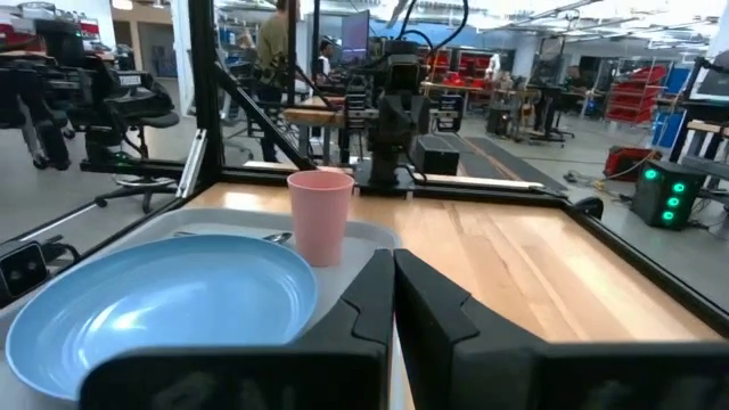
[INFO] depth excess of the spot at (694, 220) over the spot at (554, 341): 2.787 m.
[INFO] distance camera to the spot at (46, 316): 0.299 m.
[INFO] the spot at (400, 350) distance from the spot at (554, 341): 0.168 m.
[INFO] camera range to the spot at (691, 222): 3.144 m.
